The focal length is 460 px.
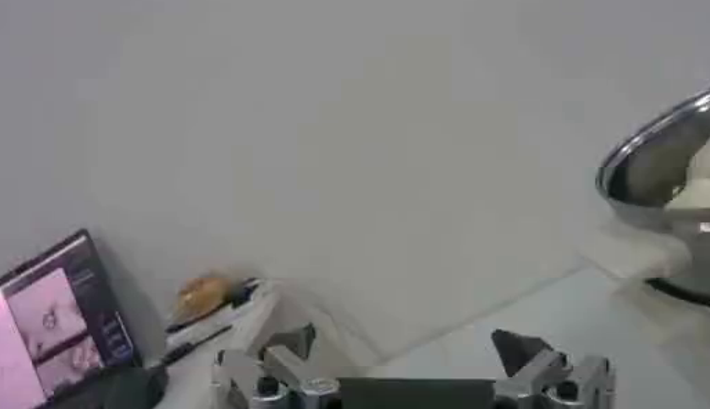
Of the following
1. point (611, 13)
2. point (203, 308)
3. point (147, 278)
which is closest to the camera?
point (611, 13)

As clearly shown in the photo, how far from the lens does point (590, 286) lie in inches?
24.74

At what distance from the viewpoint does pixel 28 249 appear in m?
0.808

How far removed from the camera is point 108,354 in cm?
75.5

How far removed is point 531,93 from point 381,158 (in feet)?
0.765

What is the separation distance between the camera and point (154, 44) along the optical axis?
69.7cm

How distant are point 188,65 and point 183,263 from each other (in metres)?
0.318

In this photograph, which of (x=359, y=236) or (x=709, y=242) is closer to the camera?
(x=709, y=242)

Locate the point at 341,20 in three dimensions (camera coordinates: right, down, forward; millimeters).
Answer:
(-17, -258, 651)

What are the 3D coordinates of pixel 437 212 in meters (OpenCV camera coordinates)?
(0.128, 0.012, 0.701)

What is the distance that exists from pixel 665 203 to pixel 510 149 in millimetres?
273

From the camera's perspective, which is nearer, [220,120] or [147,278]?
[220,120]

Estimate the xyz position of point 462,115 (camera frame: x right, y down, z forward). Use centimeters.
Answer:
(15.6, -12.9, 66.0)

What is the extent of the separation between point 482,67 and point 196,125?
43.5 cm

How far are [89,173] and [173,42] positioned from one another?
0.257m

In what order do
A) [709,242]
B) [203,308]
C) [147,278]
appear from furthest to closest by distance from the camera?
[147,278] → [203,308] → [709,242]

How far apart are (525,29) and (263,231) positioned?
19.38 inches

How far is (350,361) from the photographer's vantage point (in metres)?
0.787

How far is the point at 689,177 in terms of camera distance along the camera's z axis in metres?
0.399

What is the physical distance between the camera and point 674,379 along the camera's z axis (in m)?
0.421

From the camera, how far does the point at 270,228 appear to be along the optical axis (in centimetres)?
74.4

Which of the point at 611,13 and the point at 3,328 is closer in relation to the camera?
the point at 611,13

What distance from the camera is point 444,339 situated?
730 mm
